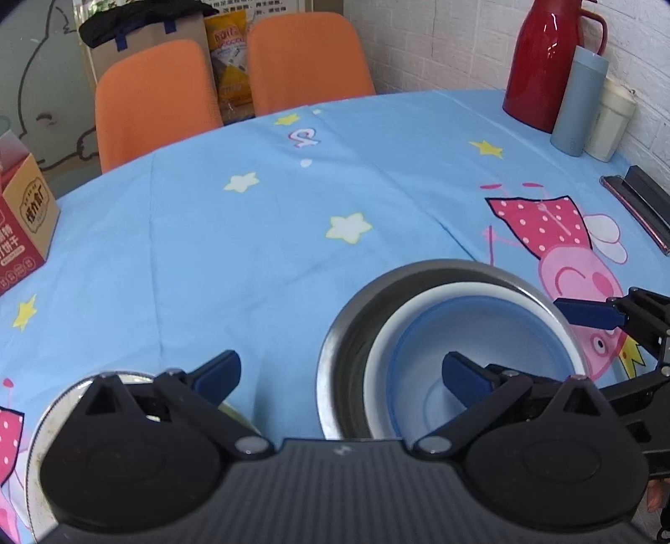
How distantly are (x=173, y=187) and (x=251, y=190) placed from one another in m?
0.105

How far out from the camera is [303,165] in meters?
0.322

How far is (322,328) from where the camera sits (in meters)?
0.199

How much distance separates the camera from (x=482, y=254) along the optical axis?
0.237 m

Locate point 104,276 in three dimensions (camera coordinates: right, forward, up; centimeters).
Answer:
(-22.4, 22.7, 0.1)

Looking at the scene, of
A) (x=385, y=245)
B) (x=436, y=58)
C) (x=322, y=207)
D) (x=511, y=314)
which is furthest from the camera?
(x=436, y=58)

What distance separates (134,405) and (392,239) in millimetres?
218

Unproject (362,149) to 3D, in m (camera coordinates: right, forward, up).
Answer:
(0.020, 0.345, 0.152)

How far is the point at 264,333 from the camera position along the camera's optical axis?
0.196 meters

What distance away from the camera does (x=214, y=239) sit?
252 millimetres

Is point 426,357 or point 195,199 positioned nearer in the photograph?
point 426,357

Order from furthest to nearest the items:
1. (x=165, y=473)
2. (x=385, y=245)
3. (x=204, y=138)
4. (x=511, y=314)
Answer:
1. (x=204, y=138)
2. (x=385, y=245)
3. (x=511, y=314)
4. (x=165, y=473)

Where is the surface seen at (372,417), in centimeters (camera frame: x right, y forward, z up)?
(1.1, 12.1, -5.8)

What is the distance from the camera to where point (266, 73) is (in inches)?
27.94

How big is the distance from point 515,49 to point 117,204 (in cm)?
67.1

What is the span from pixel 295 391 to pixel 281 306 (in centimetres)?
6.2

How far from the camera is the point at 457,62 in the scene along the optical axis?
650 millimetres

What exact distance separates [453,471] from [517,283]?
13.9cm

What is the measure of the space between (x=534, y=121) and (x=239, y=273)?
1.759ft

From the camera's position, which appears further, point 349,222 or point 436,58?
point 436,58

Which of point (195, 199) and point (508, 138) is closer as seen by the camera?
point (195, 199)

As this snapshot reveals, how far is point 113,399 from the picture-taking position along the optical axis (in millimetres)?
70

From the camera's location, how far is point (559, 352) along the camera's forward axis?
5.33 inches
